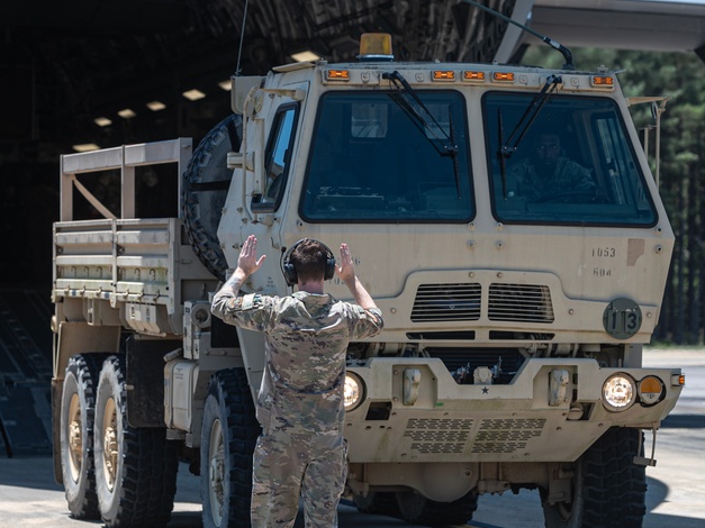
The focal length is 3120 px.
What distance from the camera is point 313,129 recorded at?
17.3m

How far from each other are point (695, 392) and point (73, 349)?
29721mm

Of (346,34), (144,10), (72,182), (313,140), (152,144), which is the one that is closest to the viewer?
(313,140)

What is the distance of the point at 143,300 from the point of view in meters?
20.8

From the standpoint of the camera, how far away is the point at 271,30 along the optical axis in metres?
38.9

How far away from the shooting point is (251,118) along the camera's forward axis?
1852 cm

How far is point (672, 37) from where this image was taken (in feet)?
142

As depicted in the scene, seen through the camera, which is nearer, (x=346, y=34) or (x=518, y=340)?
(x=518, y=340)

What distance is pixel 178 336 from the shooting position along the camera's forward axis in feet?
66.2

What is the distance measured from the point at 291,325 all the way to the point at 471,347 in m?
3.19

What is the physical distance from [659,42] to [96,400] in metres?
22.6

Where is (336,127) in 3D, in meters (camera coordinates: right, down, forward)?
(-0.09, -0.76, 17.39)

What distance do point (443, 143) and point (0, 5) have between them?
2513 centimetres

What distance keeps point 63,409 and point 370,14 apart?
11579 mm

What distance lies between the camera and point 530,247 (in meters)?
17.2

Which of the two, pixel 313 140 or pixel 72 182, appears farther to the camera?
pixel 72 182

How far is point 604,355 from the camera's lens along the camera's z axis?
58.6 ft

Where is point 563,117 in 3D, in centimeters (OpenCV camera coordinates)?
(122, -84, 1797)

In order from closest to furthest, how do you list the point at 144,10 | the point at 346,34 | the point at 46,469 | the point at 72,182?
the point at 72,182
the point at 46,469
the point at 346,34
the point at 144,10

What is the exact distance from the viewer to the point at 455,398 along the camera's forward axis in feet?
55.1

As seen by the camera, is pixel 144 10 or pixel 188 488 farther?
pixel 144 10

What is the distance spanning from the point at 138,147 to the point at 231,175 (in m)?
1.82

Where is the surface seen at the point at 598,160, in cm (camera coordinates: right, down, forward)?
(141, -60, 1787)
